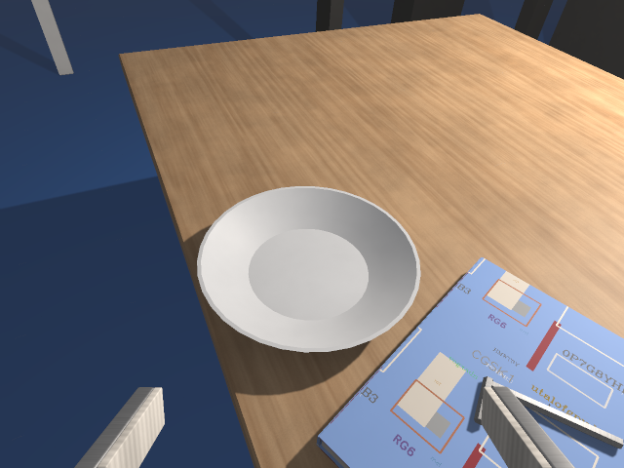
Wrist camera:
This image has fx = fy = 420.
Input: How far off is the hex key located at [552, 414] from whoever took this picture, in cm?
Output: 26.0cm
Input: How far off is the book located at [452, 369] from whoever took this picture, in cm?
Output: 28.5cm
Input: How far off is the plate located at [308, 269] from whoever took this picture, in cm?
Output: 35.8cm
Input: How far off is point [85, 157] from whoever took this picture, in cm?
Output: 156.5cm
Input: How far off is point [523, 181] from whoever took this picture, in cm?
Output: 47.2cm
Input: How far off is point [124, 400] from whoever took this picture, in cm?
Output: 92.0cm
